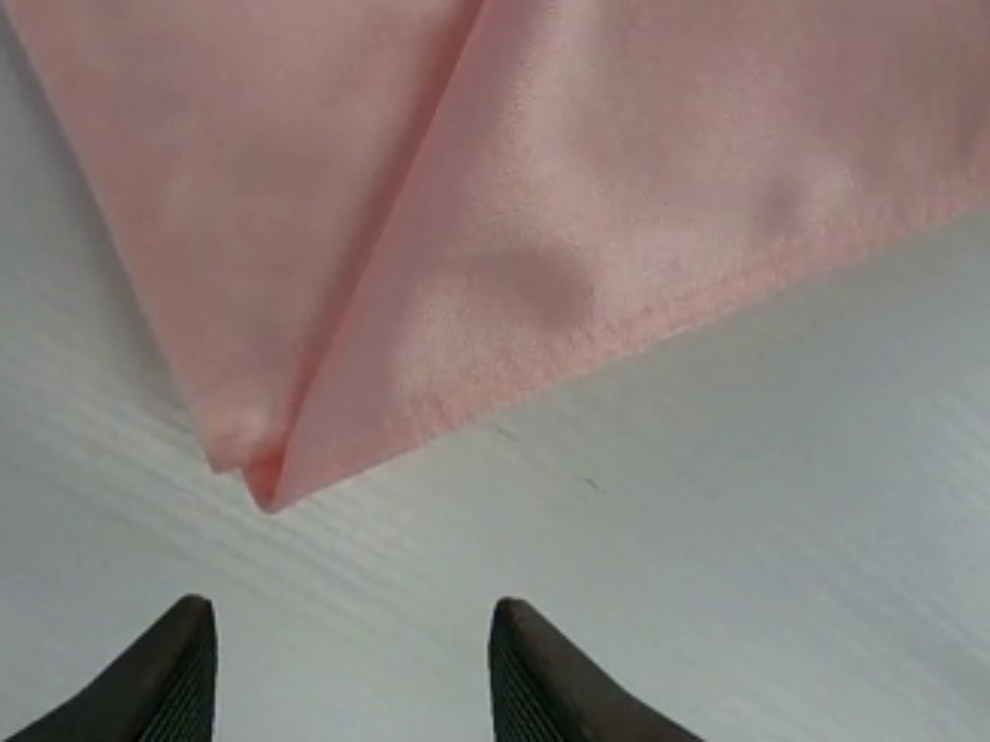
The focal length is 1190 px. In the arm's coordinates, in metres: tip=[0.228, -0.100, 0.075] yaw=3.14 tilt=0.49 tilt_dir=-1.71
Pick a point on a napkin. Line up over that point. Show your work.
Napkin: at (404, 207)
Spot straight below the gripper: (325, 447)
Gap right in the image ≈ 0.013 m
Gap up in the image ≈ 0.042 m
Image right, in the arm's axes = (cos(yaw), sin(yaw)) = (cos(3.14), sin(3.14)) = (-1.000, 0.002)
Image up, in the arm's axes = (-sin(yaw), cos(yaw)) = (-0.002, -1.000)
Move = gap right * image right + gap up * image up = 0.013 * (-1.000, 0.002) + 0.042 * (-0.002, -1.000) = (-0.013, -0.042) m
Goal = tip + move = (0.228, -0.100) + (-0.013, -0.042) = (0.215, -0.142) m
Distance to move = sqrt((-0.013)^2 + (-0.042)^2) = 0.044 m
Lined up before moving (within 0.02 m)? 0.044 >= 0.02, so no
